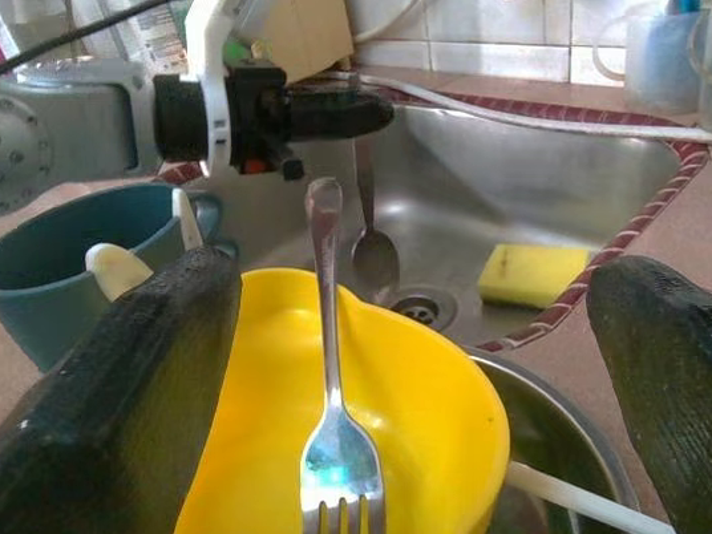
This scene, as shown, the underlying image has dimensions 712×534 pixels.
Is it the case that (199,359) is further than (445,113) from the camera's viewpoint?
No

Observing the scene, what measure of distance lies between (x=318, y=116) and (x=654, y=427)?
259 millimetres

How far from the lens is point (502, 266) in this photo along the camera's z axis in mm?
536

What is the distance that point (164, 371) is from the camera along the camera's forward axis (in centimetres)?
6.7

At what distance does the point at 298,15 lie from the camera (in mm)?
652

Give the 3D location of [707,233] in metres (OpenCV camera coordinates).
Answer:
(0.202, -0.020, 0.296)

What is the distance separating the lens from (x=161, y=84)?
0.27 meters

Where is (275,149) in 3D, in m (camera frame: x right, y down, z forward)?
(-0.045, -0.066, 0.299)

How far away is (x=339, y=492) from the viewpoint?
15.5 centimetres

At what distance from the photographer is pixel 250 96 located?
286mm

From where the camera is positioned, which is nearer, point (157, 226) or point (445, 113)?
point (157, 226)

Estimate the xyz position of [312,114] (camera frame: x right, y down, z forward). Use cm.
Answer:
(-2.4, -8.7, 30.1)

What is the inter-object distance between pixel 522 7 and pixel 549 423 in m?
0.50

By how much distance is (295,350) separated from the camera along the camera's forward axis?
0.20 meters

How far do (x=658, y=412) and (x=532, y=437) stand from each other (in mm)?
120

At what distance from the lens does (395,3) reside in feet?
2.19

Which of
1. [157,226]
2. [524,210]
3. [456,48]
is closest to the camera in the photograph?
[157,226]

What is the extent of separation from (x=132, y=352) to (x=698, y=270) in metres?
0.29

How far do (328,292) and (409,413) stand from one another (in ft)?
0.17

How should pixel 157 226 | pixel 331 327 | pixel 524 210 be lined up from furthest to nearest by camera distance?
1. pixel 524 210
2. pixel 157 226
3. pixel 331 327

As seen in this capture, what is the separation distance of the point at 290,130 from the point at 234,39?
5.6cm

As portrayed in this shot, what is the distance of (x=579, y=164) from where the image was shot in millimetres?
482
